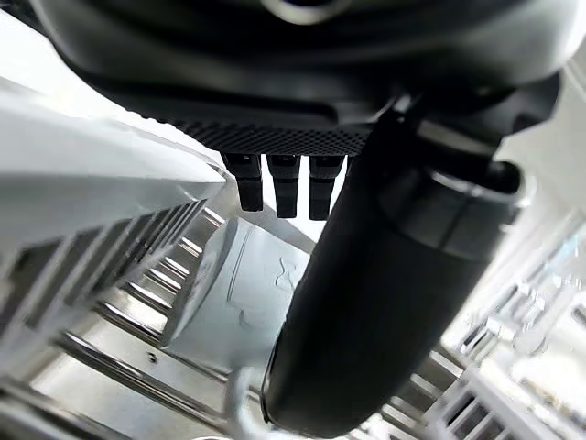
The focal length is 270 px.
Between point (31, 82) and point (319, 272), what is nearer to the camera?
point (319, 272)

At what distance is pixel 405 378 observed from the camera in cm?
6.1

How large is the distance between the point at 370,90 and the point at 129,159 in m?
0.078

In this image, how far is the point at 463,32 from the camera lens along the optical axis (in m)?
0.037

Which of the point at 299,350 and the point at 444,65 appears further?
the point at 299,350

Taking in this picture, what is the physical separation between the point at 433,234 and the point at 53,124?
0.089 metres

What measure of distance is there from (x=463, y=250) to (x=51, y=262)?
9.6 cm

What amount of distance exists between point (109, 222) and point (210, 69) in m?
0.069

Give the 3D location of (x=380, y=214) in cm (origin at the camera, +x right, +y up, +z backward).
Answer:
(1.3, 0.3, -4.8)

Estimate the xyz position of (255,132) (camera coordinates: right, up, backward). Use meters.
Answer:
(-0.013, 0.025, -0.069)

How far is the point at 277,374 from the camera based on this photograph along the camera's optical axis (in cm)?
7.7

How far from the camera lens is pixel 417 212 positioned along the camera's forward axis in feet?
0.147

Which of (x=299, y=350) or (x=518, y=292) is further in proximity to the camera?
(x=518, y=292)

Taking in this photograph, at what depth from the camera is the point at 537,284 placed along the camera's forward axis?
373mm

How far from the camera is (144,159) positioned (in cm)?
9.7

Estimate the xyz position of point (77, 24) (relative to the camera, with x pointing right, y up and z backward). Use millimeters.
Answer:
(-33, 30, -39)

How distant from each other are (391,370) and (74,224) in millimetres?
85

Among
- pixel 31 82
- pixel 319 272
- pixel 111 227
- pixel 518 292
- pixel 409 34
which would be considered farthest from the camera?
pixel 518 292

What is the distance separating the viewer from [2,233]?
49 mm

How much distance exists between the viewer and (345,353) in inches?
2.38

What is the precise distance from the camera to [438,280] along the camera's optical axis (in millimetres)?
49

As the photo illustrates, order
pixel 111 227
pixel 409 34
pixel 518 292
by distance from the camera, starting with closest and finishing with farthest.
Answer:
pixel 409 34, pixel 111 227, pixel 518 292

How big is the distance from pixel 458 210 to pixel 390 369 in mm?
38
